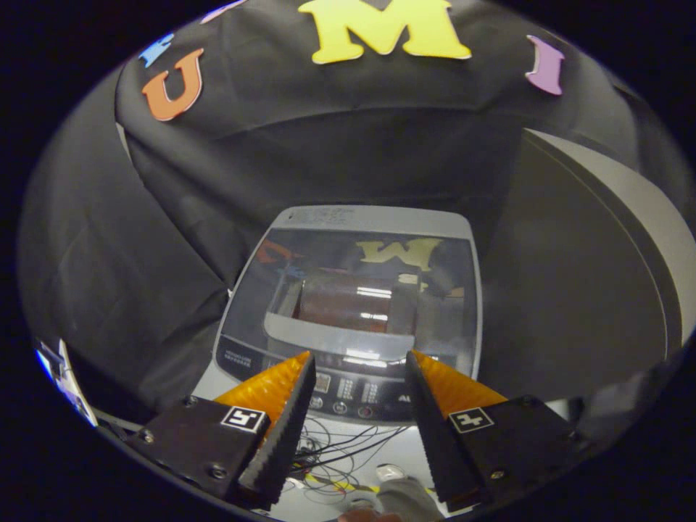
**Question:** Work out how far the spot at pixel 226,172 is from the camera's viewpoint. Tell me briefly.
**Answer:** 24.9 inches.

**Question:** Please report the distance between the lens and the spot at pixel 226,288. Tell me briefly.
**Answer:** Roughly 42.3 inches from the viewpoint.

**Question:** Distance from the spot at pixel 215,275 to the spot at pixel 354,104? Tell me briefly.
**Answer:** Somewhere around 38.8 inches.

**Question:** Which is the closer of the two, the spot at pixel 215,238 or the spot at pixel 354,104? Tell me briefly.
**Answer:** The spot at pixel 354,104 sits closer.

**Question:** Judging from the image, how far is the spot at pixel 359,184 from the spot at pixel 183,349? Tell me briefly.
**Answer:** About 47.6 inches.

